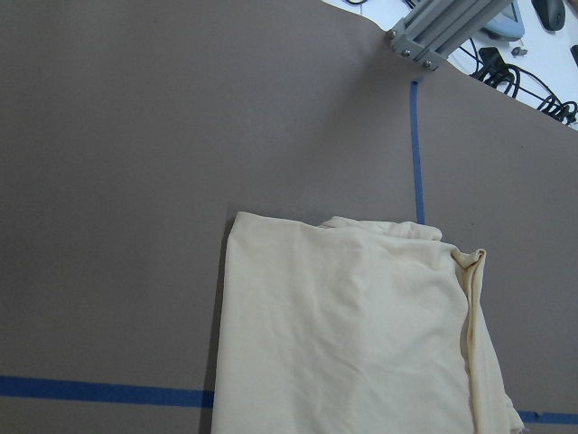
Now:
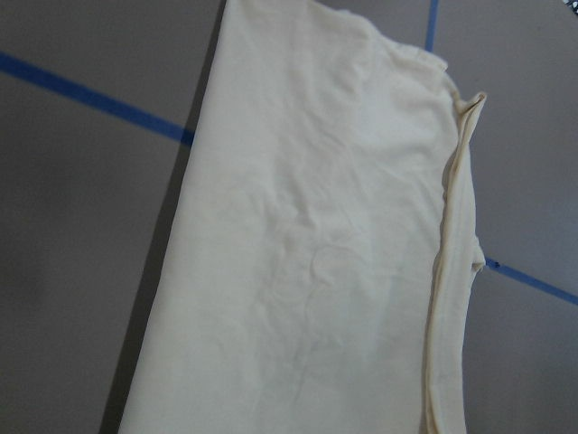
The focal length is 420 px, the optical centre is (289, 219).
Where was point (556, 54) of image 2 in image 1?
[542, 168]
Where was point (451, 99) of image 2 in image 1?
[452, 262]
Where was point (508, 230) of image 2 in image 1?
[539, 372]
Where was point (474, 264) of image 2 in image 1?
[512, 429]
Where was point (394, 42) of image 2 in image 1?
[384, 227]
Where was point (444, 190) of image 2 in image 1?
[465, 361]
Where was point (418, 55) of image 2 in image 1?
[412, 232]
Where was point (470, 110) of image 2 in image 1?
[474, 267]
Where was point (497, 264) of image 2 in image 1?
[536, 415]
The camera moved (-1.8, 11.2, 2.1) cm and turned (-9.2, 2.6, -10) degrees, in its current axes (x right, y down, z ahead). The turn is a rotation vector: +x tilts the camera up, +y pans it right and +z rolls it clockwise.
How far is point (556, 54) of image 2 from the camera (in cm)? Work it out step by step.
Same point in image 1: (542, 168)
Lens distortion: small
Corrected for the turn = (542, 168) rotated by (9.2, -2.6, 10) degrees = (533, 144)
Parallax in y = 144 - 54 = 90 px
Pixels from centre = 144 - 219 = -75 px
Depth = (focal length * move down - pixels from centre * move ahead) / parallax = (420 * 11.2 - (-75) * 2.1) / 90 = (4704 - (-157.5)) / 90 = 4861.5 / 90 = 54.0 cm
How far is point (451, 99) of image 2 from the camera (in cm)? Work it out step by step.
Same point in image 1: (452, 262)
Lens distortion: small
Corrected for the turn = (452, 262) rotated by (9.2, -2.6, 10) degrees = (425, 220)
Parallax in y = 220 - 99 = 121 px
Pixels from centre = 220 - 219 = 1 px
Depth = (focal length * move down - pixels from centre * move ahead) / parallax = (420 * 11.2 - 1 * 2.1) / 121 = (4704 - 2.1) / 121 = 4701.9 / 121 = 38.9 cm
